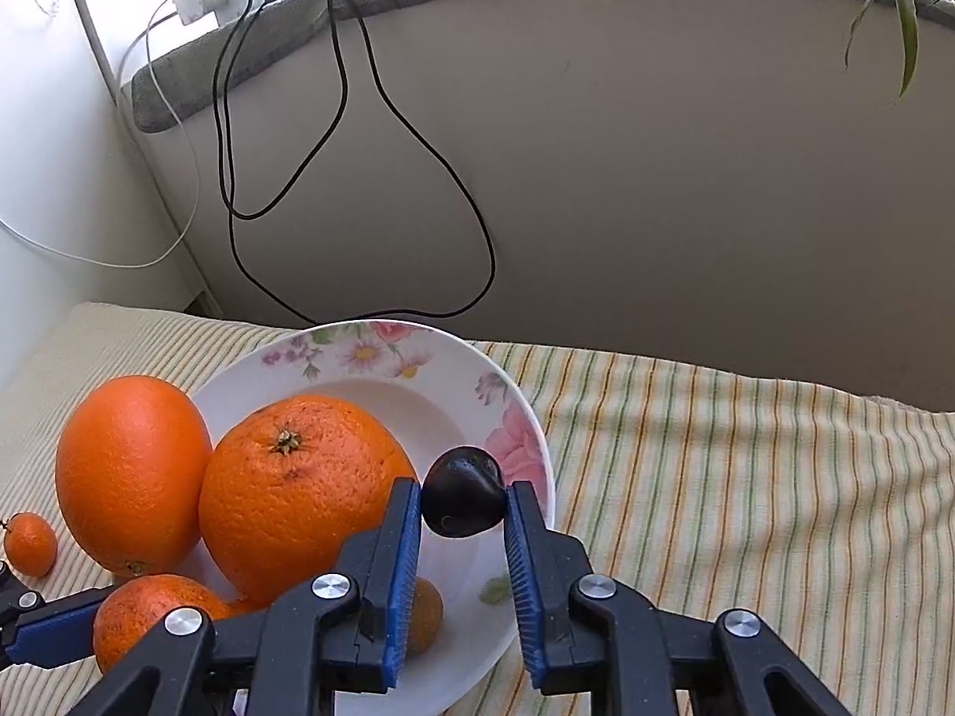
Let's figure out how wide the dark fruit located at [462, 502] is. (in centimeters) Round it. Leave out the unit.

2

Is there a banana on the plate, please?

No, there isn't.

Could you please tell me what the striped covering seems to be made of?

It seems to be made of woven fabric.

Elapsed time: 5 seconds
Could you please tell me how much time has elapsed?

The elapsed time is 5 seconds.

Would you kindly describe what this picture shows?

A robotic gripper holds a small, dark, shiny round object above a floral plate with orange fruits, set on a striped cloth beside a plain wall.

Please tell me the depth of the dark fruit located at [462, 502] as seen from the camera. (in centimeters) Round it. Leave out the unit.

11

